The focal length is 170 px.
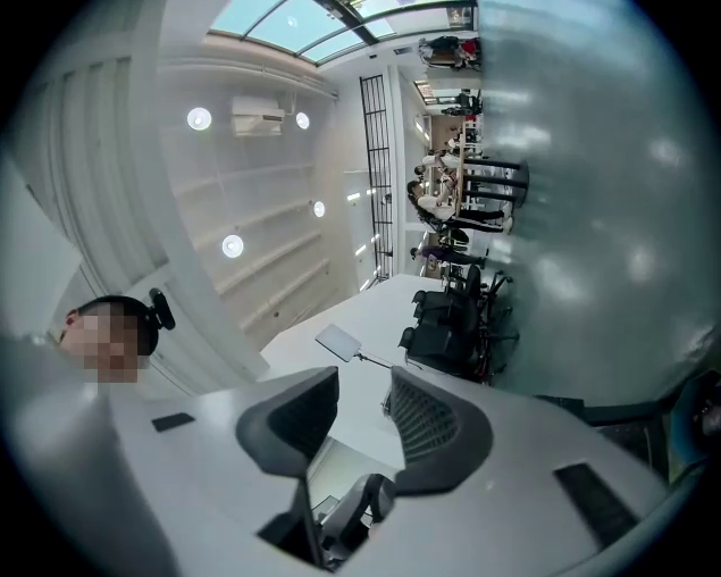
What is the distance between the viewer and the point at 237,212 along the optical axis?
3.99 metres

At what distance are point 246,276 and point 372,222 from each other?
5117 millimetres

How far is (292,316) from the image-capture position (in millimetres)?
6607

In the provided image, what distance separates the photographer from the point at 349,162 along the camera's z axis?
18.349 feet

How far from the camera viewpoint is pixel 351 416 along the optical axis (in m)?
1.54

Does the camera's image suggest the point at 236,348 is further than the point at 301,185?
No

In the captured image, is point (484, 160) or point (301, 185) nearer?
point (484, 160)

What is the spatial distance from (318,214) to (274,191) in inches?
65.01

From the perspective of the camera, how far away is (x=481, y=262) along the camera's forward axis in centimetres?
306.0

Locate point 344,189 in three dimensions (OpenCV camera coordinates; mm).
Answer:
(-632, -3920, 6171)

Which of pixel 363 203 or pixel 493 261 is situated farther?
pixel 363 203

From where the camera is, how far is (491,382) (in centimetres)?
141.7

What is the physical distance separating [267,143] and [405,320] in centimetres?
620.4

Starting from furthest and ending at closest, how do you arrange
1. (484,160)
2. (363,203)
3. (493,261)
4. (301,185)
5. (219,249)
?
1. (363,203)
2. (301,185)
3. (219,249)
4. (493,261)
5. (484,160)

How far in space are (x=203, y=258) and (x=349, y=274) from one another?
6.13 m

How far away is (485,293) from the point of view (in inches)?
77.43

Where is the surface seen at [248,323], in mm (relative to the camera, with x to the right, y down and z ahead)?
(-3686, 1156, 5017)

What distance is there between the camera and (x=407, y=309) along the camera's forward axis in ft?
11.15

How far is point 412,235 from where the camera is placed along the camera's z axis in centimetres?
670.8

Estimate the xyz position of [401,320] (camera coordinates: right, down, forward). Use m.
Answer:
(0.756, 0.602, 3.105)

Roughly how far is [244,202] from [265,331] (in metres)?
4.25

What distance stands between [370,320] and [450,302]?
1589mm

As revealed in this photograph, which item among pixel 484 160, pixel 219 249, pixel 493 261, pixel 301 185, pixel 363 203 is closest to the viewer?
pixel 484 160
